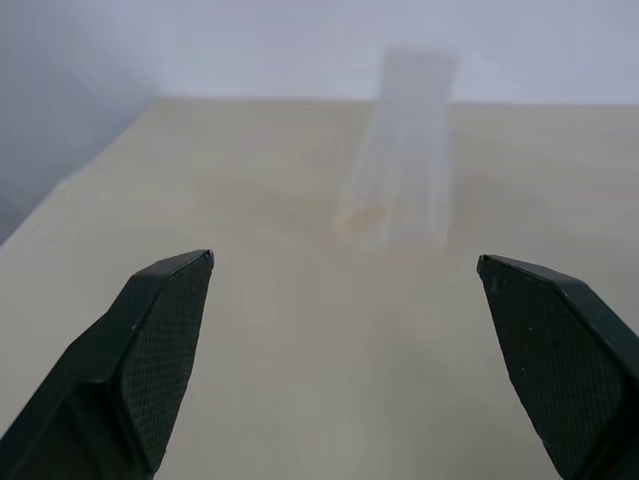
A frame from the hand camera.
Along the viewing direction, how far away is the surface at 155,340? Approximately 6.7 cm
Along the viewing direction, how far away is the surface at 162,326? Approximately 6.9 cm
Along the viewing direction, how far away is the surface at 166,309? Approximately 7.0 cm
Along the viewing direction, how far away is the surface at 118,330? Approximately 6.2 cm
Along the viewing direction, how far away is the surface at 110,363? Approximately 5.7 cm
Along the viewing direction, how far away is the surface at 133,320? Approximately 6.3 cm
